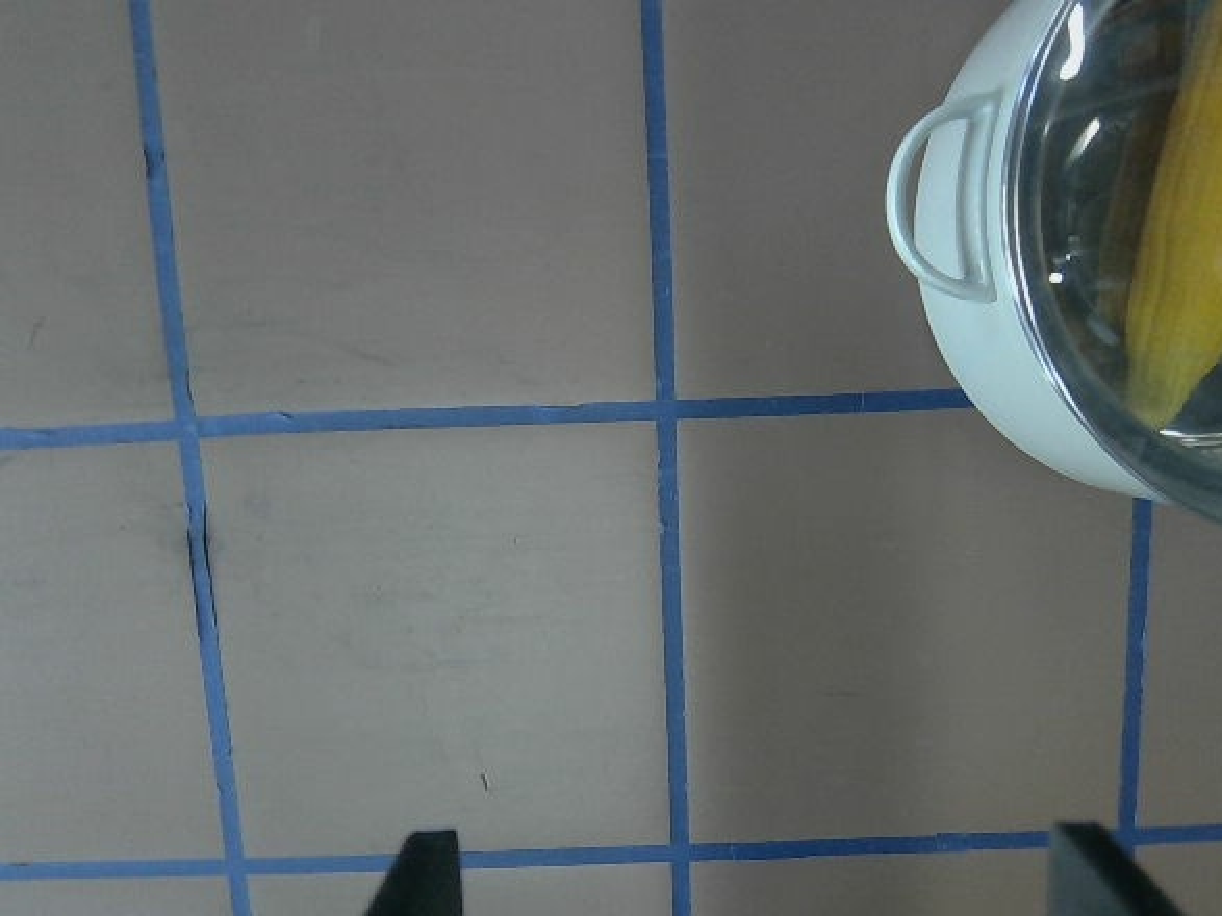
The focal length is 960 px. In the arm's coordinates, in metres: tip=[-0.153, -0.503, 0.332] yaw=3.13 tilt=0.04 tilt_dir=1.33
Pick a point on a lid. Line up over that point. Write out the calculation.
Lid: pixel (1168, 213)
Spot straight below the gripper: (702, 519)
Gap right in the image: about 0.188 m
Gap up in the image: about 0.137 m
Image right, in the arm's axes = (cos(yaw), sin(yaw)) = (cos(3.13), sin(3.13)) = (-1.000, 0.012)
Image up, in the arm's axes = (-sin(yaw), cos(yaw)) = (-0.012, -1.000)
Move = gap right * image right + gap up * image up = 0.188 * (-1.000, 0.012) + 0.137 * (-0.012, -1.000) = (-0.190, -0.135) m
New position = tip + move = (-0.153, -0.503) + (-0.190, -0.135) = (-0.343, -0.638) m
Distance to move = sqrt((-0.190)^2 + (-0.135)^2) = 0.233 m
Lined up before moving (within 0.02 m)? 0.233 >= 0.02, so no
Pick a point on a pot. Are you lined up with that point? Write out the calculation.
Pot: pixel (1014, 223)
Spot straight below the gripper: (702, 519)
Gap right in the image: about 0.107 m
Gap up in the image: about 0.126 m
Image right, in the arm's axes = (cos(yaw), sin(yaw)) = (cos(3.13), sin(3.13)) = (-1.000, 0.012)
Image up, in the arm's axes = (-sin(yaw), cos(yaw)) = (-0.012, -1.000)
Move = gap right * image right + gap up * image up = 0.107 * (-1.000, 0.012) + 0.126 * (-0.012, -1.000) = (-0.109, -0.125) m
New position = tip + move = (-0.153, -0.503) + (-0.109, -0.125) = (-0.262, -0.628) m
Distance to move = sqrt((-0.109)^2 + (-0.125)^2) = 0.166 m
Lined up (within 0.02 m)? 0.166 >= 0.02, so no
